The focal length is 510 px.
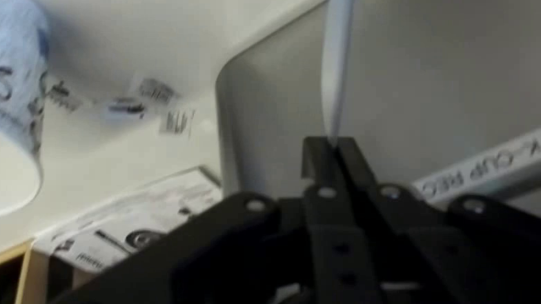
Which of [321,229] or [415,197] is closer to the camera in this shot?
[321,229]

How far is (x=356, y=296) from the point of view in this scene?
0.086 m

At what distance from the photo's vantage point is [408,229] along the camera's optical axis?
11.0 centimetres

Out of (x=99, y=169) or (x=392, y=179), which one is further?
(x=99, y=169)

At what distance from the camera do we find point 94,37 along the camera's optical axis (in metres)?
0.318

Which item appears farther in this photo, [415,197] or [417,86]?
[417,86]

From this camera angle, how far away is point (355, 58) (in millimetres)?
269

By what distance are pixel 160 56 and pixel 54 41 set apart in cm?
6.9

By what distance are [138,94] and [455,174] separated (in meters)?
0.239

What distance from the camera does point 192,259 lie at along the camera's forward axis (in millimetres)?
100

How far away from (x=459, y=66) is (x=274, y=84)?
0.114 meters

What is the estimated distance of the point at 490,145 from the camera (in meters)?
0.201

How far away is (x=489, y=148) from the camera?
0.660 feet

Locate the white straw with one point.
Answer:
(343,1)

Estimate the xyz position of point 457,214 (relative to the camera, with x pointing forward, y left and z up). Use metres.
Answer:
(0.124, -0.044, -0.014)

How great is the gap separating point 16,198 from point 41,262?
0.263 meters

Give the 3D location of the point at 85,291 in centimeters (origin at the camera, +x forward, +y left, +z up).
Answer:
(9.1, 3.4, -2.5)

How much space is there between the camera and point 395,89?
0.802 ft
